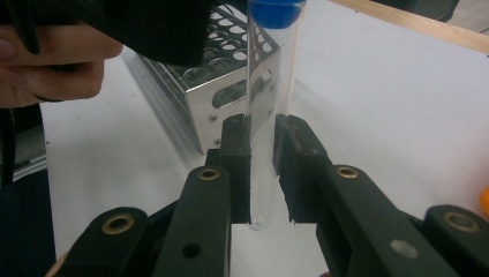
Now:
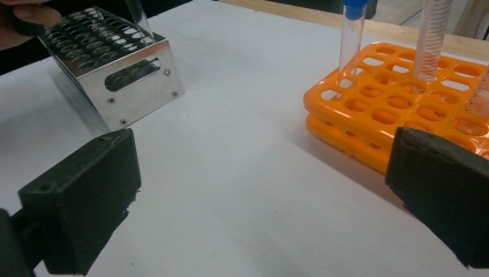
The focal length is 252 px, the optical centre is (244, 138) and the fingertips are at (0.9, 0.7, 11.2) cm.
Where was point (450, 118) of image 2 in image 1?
out of view
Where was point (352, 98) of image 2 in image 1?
out of view
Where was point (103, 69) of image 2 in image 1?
[215, 83]
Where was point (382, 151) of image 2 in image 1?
out of view
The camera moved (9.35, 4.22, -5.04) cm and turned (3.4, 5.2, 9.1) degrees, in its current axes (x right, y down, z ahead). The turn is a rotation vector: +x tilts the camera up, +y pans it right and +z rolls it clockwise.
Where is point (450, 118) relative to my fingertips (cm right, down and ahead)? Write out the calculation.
Match in image 1: out of view, so can't triangulate
Depth: about 17.2 cm
Right of the camera: about 14.3 cm
Down from the camera: about -1.4 cm
From the fingertips = (right, down, depth) - fingertips = (14.3, -1.4, 17.2) - (0.9, 0.7, 11.2) = (13.4, -2.1, 6.0) cm
Is that point where the fingertips would close? no
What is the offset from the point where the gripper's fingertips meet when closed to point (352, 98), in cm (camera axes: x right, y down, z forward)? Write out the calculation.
Match in image 1: out of view, so can't triangulate
Depth: about 20.2 cm
Right of the camera = (x - centre x) * depth / focal length = (352 - 244) * 20.2 / 252 = 8.7 cm
Down from the camera = (y - centre y) * depth / focal length = (98 - 138) * 20.2 / 252 = -3.2 cm
From the fingertips = (right, down, depth) - fingertips = (8.7, -3.2, 20.2) - (0.9, 0.7, 11.2) = (7.8, -3.9, 9.0) cm
Is that point where the fingertips would close? no
